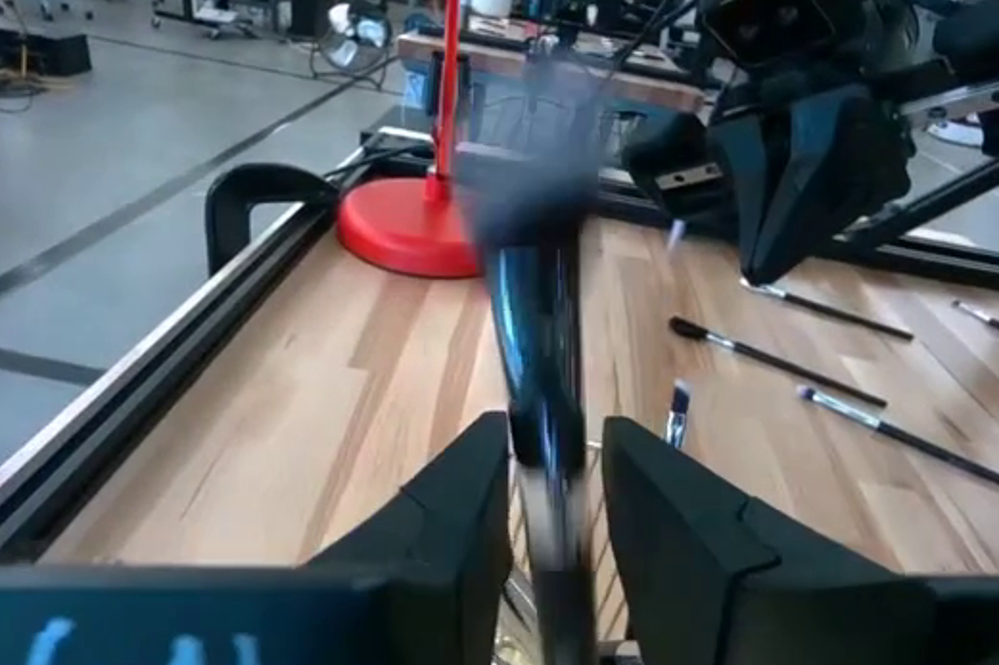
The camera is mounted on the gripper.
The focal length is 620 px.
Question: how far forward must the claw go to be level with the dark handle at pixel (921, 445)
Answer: Around 9.4 inches.

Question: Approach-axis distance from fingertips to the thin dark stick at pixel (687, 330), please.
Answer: Around 13.2 inches.

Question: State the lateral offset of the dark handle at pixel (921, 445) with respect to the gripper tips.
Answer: 9.5 inches to the right.

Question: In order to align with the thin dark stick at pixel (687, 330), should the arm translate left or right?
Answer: Right.

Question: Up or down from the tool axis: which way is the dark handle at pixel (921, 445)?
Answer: Down.

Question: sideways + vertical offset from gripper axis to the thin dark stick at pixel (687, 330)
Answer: 4.6 inches to the right / 3.7 inches down.

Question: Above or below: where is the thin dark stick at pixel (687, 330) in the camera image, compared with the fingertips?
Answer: Above.

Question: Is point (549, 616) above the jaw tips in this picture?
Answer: No.

